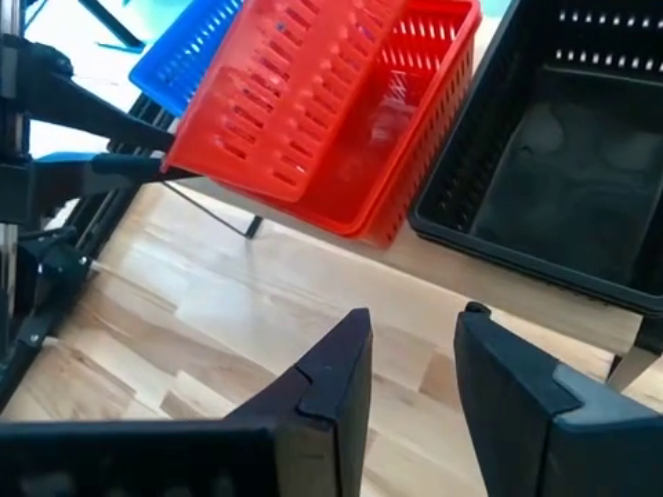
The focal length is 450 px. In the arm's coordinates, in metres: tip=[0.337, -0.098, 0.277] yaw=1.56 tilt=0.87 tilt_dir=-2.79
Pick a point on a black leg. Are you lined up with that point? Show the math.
Black leg: at (654, 333)
Spot straight below the gripper: (527, 416)
Gap right in the picture ≈ 0.069 m
Gap up in the picture ≈ 0.018 m
Picture right, in the arm's axes = (cos(yaw), sin(yaw)) = (cos(1.56), sin(1.56)) = (0.011, 1.000)
Picture up, in the arm's axes = (-sin(yaw), cos(yaw)) = (-1.000, 0.011)
Move = gap right × picture right + gap up × picture up = 0.069 × (0.011, 1.000) + 0.018 × (-1.000, 0.011) = (-0.017, 0.069) m
Target = tip + move = (0.337, -0.098) + (-0.017, 0.069) = (0.320, -0.029) m
Length of the move = √((-0.017)² + 0.069²) = 0.071 m
Lined up (within 0.02 m)? 0.071 ≥ 0.02, so no
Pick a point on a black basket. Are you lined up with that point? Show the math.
Black basket: at (601, 152)
Spot straight below the gripper: (527, 416)
Gap right in the picture ≈ 0.070 m
Gap up in the picture ≈ 0.124 m
Picture right, in the arm's axes = (cos(yaw), sin(yaw)) = (cos(1.56), sin(1.56)) = (0.011, 1.000)
Picture up, in the arm's axes = (-sin(yaw), cos(yaw)) = (-1.000, 0.011)
Move = gap right × picture right + gap up × picture up = 0.070 × (0.011, 1.000) + 0.124 × (-1.000, 0.011) = (-0.123, 0.071) m
Target = tip + move = (0.337, -0.098) + (-0.123, 0.071) = (0.214, -0.027) m
Length of the move = √((-0.123)² + 0.071²) = 0.142 m
Lined up (within 0.02 m)? 0.142 ≥ 0.02, so no
